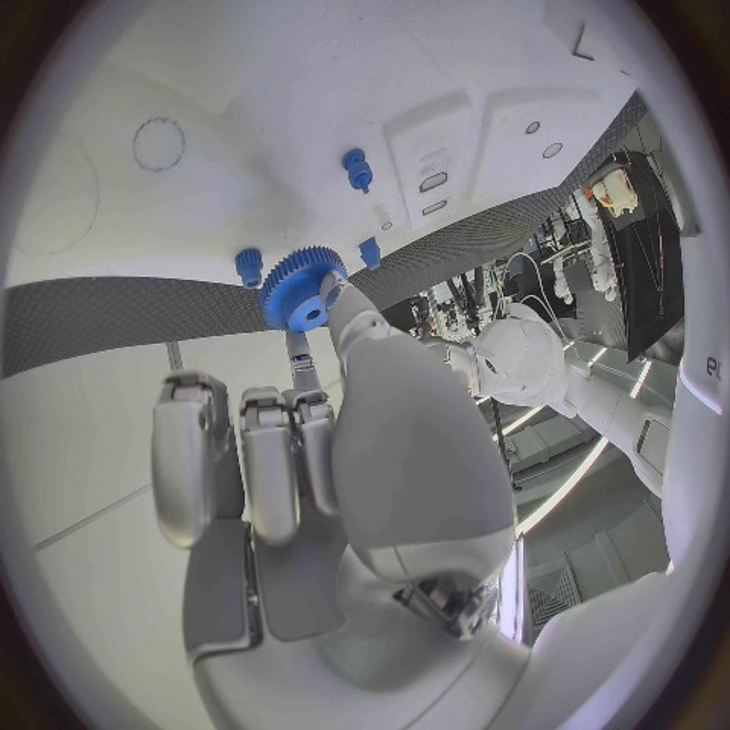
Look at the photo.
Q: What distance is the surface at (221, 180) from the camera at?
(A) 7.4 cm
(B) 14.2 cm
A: (A)
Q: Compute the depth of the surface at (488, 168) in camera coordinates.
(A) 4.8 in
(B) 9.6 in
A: (A)
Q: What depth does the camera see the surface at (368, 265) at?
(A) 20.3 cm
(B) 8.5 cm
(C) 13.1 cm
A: (A)
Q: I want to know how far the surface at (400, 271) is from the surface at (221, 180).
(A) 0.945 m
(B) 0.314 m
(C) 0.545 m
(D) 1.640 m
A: (B)
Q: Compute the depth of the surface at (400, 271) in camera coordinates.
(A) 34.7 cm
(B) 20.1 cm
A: (A)
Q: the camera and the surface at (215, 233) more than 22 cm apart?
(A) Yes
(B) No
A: (B)
